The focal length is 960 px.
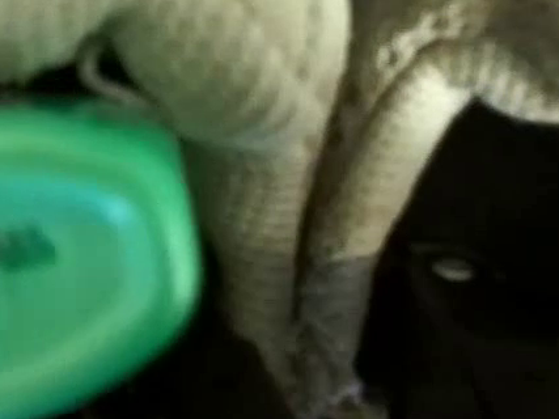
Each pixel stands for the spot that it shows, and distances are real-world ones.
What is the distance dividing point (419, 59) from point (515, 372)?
34mm

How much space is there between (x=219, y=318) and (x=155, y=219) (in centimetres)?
2.5

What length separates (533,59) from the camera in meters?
0.108

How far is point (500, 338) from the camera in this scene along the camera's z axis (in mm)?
113

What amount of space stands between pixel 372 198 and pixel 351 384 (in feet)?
0.090

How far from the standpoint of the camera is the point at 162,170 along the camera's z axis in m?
0.090

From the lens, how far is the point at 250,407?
9.6cm

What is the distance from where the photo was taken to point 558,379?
0.107 meters

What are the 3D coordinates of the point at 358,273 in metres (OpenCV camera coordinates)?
(0.009, 0.008, 0.123)

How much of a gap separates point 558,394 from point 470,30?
38 millimetres

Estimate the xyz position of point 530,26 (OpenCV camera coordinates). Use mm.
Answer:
(26, -19, 107)

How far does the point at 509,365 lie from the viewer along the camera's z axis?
4.23 inches

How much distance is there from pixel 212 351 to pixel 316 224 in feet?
0.077

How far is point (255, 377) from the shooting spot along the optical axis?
0.101 meters

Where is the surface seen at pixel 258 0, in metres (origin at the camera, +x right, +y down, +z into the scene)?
(-0.002, -0.020, 0.090)

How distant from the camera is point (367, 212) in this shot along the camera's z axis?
0.118 metres

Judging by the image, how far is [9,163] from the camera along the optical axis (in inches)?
3.30

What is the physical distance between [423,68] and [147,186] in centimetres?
3.9
